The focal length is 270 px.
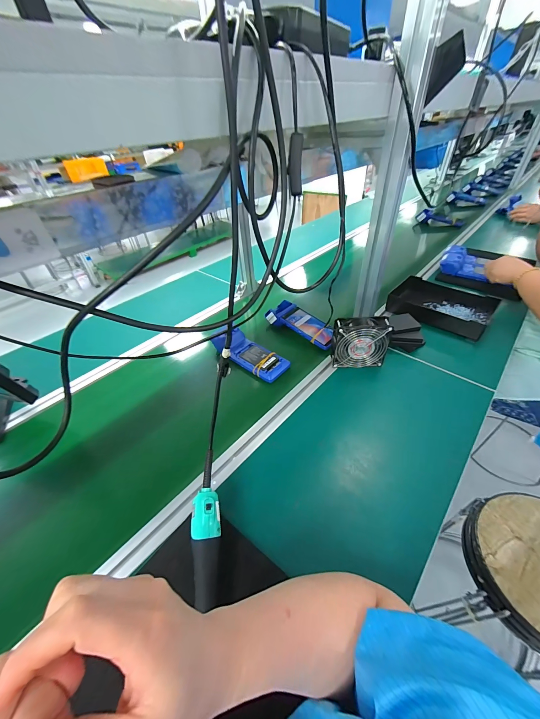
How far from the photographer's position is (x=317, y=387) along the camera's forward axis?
612 millimetres

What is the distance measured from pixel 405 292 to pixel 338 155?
2.046 ft

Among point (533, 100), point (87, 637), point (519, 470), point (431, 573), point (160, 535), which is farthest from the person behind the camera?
point (533, 100)

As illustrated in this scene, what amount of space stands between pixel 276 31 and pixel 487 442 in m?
1.416

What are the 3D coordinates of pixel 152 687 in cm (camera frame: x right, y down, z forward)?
(-5.8, 16.1, 13.0)

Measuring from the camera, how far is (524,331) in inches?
33.15

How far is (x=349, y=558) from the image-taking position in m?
0.373

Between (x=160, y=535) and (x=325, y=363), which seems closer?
(x=160, y=535)

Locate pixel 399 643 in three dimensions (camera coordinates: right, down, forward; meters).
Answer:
(0.108, 0.237, 0.222)

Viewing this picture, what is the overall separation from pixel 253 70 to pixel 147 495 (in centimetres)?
79.0

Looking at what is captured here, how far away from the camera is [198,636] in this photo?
160 mm

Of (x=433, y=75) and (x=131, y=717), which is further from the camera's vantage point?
(x=433, y=75)

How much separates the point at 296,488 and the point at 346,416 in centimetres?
18.8

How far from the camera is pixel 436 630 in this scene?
236 millimetres

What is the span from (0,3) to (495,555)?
1007mm

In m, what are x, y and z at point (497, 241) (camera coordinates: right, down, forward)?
(1.148, -0.595, 1.349)

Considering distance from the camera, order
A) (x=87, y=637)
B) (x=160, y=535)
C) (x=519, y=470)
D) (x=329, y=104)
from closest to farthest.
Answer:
(x=87, y=637) < (x=329, y=104) < (x=160, y=535) < (x=519, y=470)

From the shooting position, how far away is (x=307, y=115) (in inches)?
12.59

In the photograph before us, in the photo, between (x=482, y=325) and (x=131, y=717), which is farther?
(x=482, y=325)

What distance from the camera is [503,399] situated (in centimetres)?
85.9

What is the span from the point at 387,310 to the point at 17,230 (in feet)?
2.669

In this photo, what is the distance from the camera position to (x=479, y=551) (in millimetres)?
566

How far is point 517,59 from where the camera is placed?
1471 millimetres
